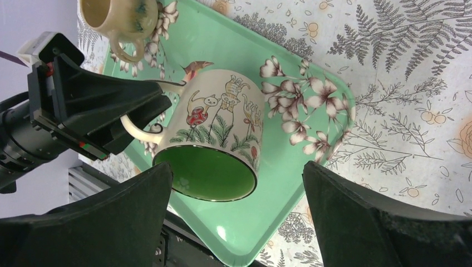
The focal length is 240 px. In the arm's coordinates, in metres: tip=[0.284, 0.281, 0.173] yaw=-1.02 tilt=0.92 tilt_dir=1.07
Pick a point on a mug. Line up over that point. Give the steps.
Mug: at (209, 140)
Going straight down, the gripper lands at: (314, 138)
Offset right in the image ≈ -0.043 m
Offset up in the image ≈ 0.011 m
Image right, in the arm's axes = (cos(yaw), sin(yaw)) = (cos(-1.02), sin(-1.02)) = (0.523, -0.852)
Image up, in the arm's axes = (-sin(yaw), cos(yaw)) = (0.852, 0.523)
Move = offset right × image right + offset up × image up = -0.043 × (0.523, -0.852) + 0.011 × (0.852, 0.523) = (-0.013, 0.042) m
New position = tip + move = (0.284, 0.281) + (-0.013, 0.042) = (0.271, 0.323) m
Length of the move = √((-0.013)² + 0.042²) = 0.044 m
Lined up already (within 0.02 m)? 0.044 ≥ 0.02, so no
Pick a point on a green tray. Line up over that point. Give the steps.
Green tray: at (235, 226)
Going straight down, the gripper lands at: (314, 138)
Offset right in the image ≈ -0.116 m
Offset up in the image ≈ -0.140 m
Image right, in the arm's axes = (cos(yaw), sin(yaw)) = (cos(-1.02), sin(-1.02)) = (0.523, -0.852)
Image up, in the arm's axes = (-sin(yaw), cos(yaw)) = (0.852, 0.523)
Move = offset right × image right + offset up × image up = -0.116 × (0.523, -0.852) + (-0.140) × (0.852, 0.523) = (-0.180, 0.026) m
New position = tip + move = (0.284, 0.281) + (-0.180, 0.026) = (0.104, 0.307) m
Length of the move = √((-0.180)² + 0.026²) = 0.182 m
Lined up already (within 0.02 m)? 0.182 ≥ 0.02, so no
